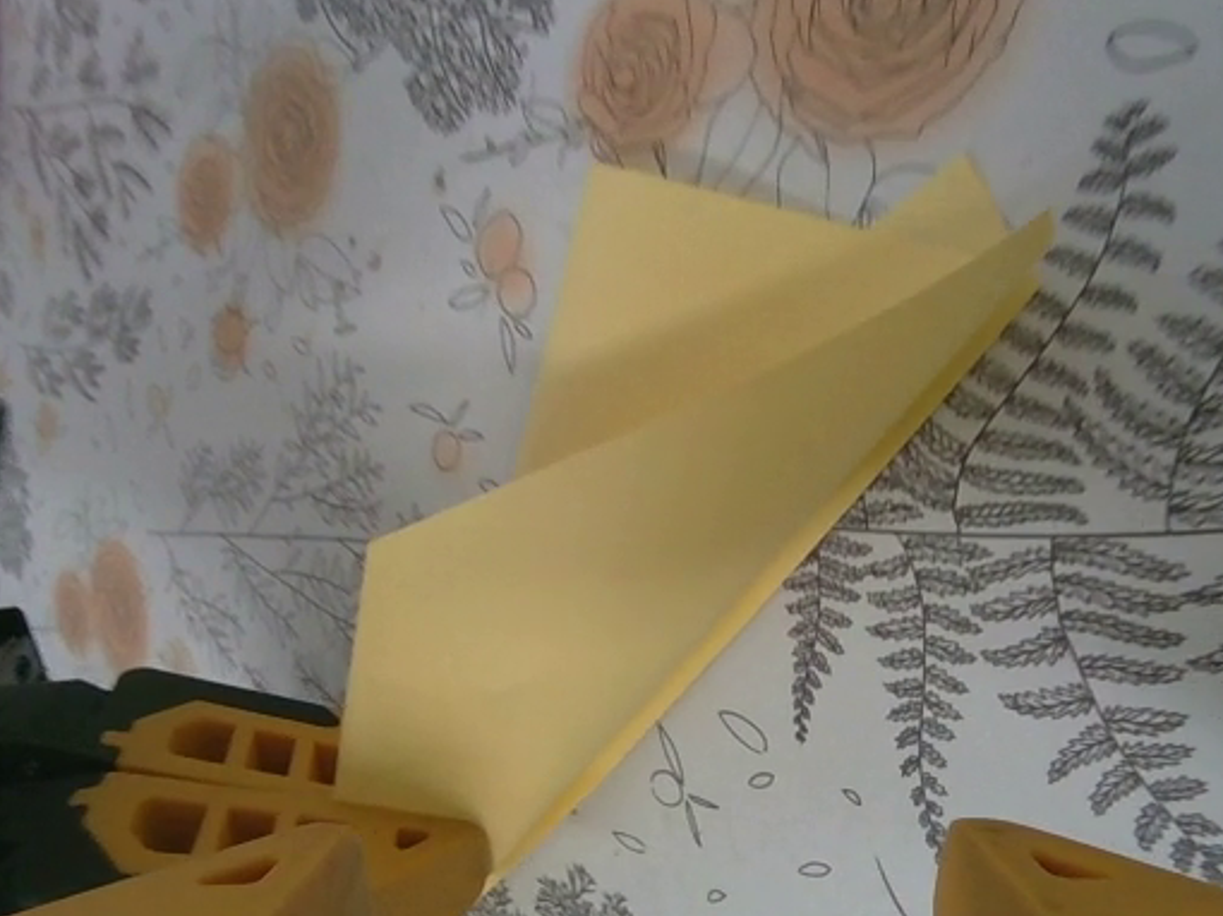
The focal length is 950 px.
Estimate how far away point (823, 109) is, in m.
0.13
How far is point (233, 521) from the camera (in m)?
0.25
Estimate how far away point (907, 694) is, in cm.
13.3
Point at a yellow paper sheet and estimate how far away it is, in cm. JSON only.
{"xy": [718, 413], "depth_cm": 12.8}
